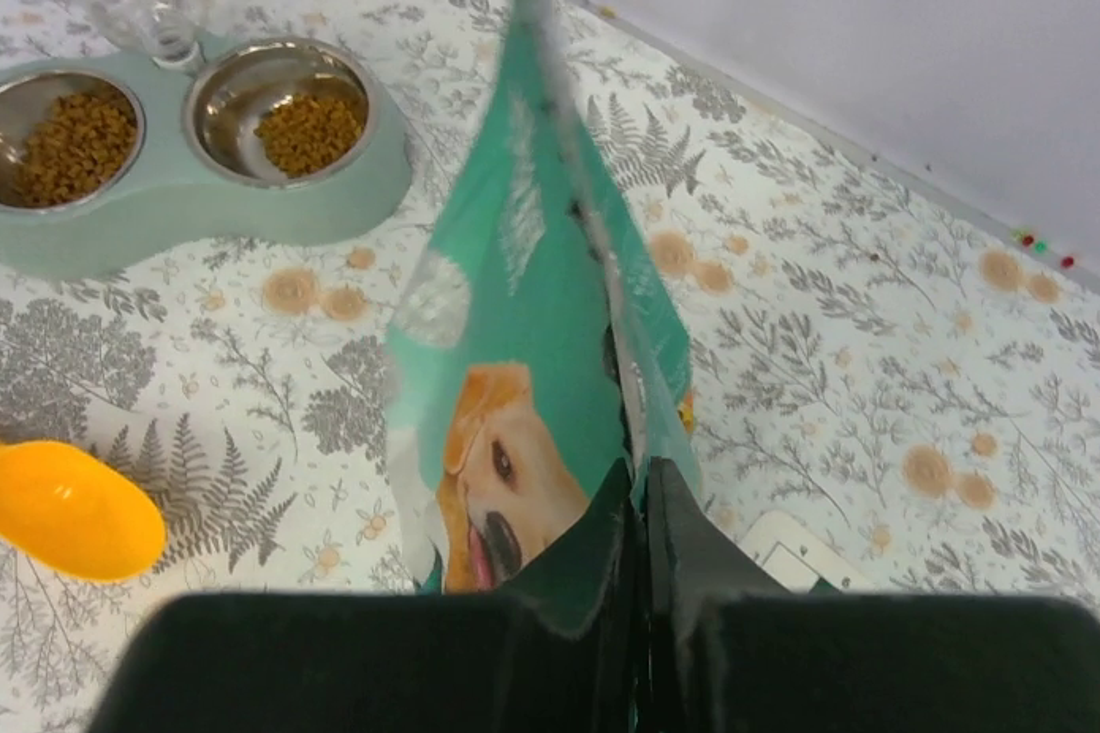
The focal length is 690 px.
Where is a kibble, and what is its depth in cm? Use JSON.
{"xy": [309, 130], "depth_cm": 52.6}
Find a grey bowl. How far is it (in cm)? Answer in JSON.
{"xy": [11, 110], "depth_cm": 47.8}
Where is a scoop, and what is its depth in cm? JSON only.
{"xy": [62, 505], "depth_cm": 42.2}
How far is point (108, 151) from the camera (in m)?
0.49
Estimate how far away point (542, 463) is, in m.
0.18
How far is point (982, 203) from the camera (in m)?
0.62
